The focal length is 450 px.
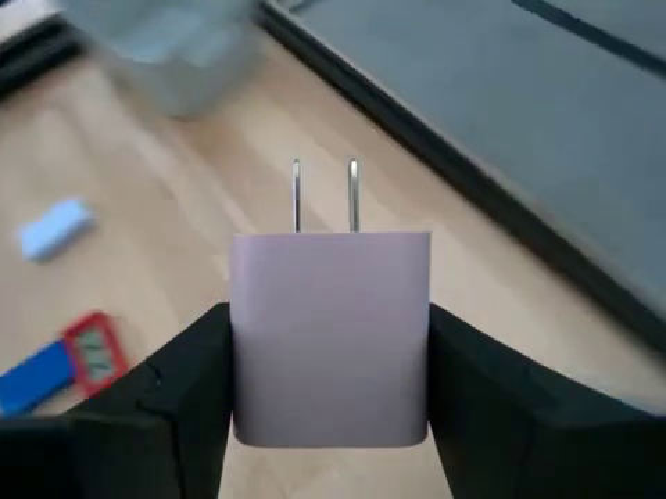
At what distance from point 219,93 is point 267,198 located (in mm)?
141

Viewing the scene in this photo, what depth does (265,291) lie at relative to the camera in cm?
8.8

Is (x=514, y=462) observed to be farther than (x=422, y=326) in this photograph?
No

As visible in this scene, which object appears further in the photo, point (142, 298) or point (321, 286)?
point (142, 298)

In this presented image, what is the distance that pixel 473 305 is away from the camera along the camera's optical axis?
0.335 metres

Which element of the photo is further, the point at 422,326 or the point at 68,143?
the point at 68,143

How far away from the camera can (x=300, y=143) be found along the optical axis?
0.416 metres

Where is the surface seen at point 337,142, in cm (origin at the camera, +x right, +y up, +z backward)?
(0.3, 9.8, -41.3)

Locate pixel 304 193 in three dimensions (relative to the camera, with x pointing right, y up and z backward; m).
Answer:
(-0.026, 0.049, -0.391)

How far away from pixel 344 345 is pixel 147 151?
0.405m

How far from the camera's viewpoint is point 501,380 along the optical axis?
0.233 ft

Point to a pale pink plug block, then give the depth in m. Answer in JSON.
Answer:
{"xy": [329, 333], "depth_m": 0.089}

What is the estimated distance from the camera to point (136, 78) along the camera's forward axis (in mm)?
421

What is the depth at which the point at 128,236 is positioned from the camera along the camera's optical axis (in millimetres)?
386

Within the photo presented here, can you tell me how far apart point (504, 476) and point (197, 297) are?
313 millimetres

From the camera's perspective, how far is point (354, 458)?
0.963 ft

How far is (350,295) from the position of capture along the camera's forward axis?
0.291 ft

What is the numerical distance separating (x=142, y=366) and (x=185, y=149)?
1.290 ft
